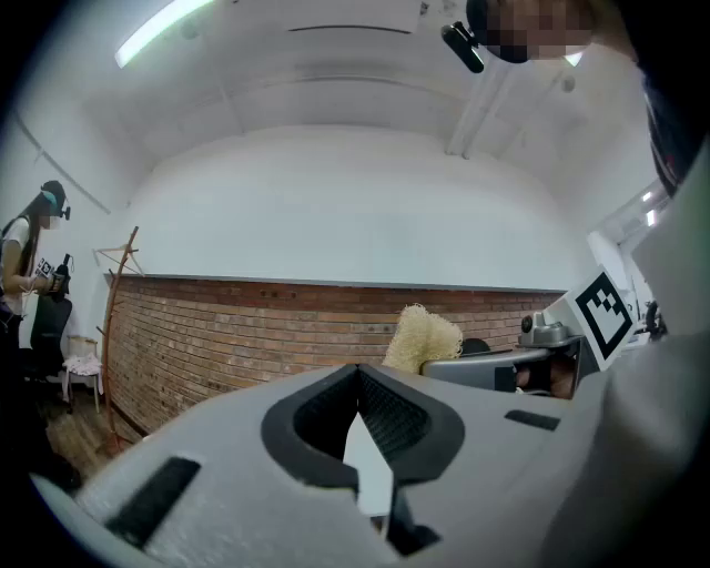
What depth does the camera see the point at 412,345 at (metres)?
about 0.141 meters
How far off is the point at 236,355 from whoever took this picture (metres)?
about 0.806 meters
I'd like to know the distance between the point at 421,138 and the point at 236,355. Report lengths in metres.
about 2.424 meters
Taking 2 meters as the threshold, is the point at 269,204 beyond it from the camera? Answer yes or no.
no
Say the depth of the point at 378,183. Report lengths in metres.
about 1.074 meters
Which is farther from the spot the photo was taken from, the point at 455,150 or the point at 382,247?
the point at 455,150
